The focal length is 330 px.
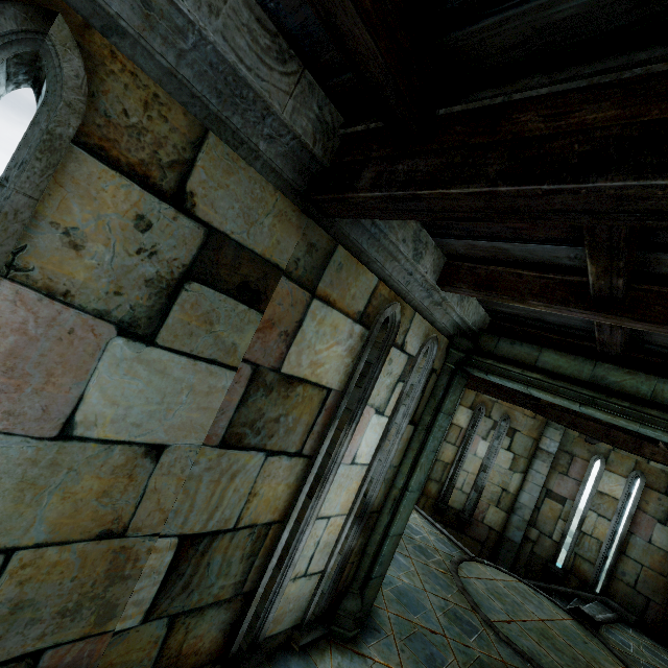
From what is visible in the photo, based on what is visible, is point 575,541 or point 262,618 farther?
point 575,541

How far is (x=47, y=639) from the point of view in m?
1.87

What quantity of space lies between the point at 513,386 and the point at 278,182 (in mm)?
3725

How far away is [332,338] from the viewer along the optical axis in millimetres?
2812

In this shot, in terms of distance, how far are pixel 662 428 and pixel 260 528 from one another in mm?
3774

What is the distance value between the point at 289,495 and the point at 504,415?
10203mm

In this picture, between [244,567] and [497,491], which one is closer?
[244,567]

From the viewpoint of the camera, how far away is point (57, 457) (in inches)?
66.1

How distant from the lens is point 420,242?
301 cm

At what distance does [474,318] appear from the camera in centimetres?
424

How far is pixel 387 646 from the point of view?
4184 mm

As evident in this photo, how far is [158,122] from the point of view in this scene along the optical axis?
1605mm

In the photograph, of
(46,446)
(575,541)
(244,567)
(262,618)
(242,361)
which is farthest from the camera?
(575,541)

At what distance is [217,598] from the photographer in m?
2.68

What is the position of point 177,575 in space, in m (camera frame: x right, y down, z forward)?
(-1.10, 1.71, 2.36)

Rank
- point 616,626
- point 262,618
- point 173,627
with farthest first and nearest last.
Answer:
point 616,626 > point 262,618 > point 173,627

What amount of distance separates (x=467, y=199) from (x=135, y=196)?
5.14 feet

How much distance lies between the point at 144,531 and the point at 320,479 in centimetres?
155

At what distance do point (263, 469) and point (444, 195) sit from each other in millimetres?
2308

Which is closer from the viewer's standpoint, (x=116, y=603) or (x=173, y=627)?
(x=116, y=603)

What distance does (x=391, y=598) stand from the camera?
516 centimetres

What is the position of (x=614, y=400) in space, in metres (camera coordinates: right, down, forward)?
(2.77, 0.66, 3.31)

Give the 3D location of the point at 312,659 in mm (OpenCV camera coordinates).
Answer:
(-228, 3460, 3555)
